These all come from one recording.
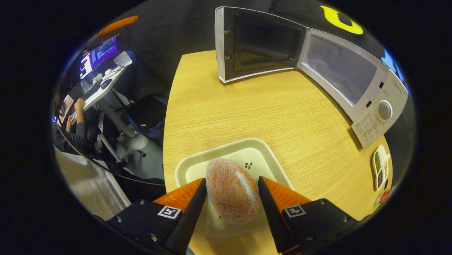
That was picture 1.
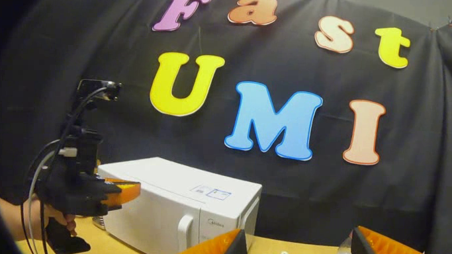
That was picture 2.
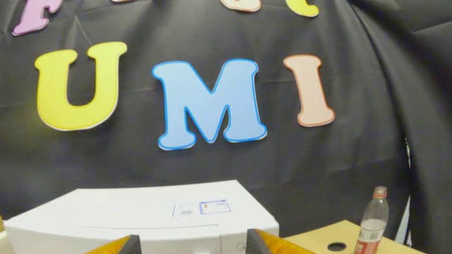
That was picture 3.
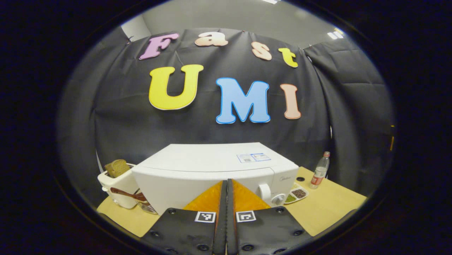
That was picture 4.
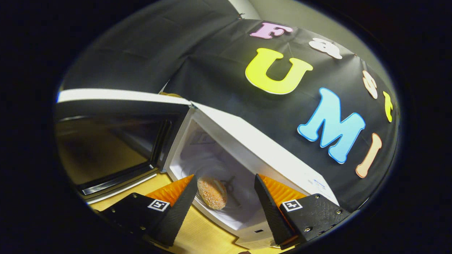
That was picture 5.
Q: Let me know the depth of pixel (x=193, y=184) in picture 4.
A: Estimated at 7.8 in.
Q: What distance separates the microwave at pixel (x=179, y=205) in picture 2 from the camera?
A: Approximately 16.3 in.
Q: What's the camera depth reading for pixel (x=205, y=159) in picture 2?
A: Around 33.7 in.
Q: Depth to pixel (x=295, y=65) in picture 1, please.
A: Its depth is about 13.9 in.
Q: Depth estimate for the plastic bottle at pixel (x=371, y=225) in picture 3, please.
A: Approximately 15.5 in.
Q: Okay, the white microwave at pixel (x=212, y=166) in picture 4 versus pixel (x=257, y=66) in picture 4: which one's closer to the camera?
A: the white microwave at pixel (x=212, y=166) in picture 4
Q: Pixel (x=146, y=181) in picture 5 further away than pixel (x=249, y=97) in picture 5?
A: No
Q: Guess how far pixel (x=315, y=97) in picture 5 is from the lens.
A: About 16.5 in from the camera.
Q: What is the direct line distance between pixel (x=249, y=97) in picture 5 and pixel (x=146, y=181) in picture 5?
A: They're about 22.8 in apart.
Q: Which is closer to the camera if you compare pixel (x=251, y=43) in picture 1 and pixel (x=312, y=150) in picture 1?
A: Pixel (x=312, y=150) in picture 1 is nearer.
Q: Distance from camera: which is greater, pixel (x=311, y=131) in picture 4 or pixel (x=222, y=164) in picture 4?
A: I think pixel (x=311, y=131) in picture 4.
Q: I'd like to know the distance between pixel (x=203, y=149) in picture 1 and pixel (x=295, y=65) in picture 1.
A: That's roughly 18.0 in.
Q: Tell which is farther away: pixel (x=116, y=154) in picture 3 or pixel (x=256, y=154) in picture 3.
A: Pixel (x=256, y=154) in picture 3 is farther.
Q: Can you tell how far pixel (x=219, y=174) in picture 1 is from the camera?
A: Pixel (x=219, y=174) in picture 1 sits about 5.0 in away.
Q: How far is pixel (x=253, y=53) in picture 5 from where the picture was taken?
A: 21.7 in, roughly.
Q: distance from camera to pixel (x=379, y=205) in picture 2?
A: It's about 24.8 in away.
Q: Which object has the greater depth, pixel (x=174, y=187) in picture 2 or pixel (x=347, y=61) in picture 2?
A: Probably pixel (x=347, y=61) in picture 2.
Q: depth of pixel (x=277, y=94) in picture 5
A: I'd estimate 19.9 in.
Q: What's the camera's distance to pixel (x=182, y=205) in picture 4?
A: Maybe 8.2 in.
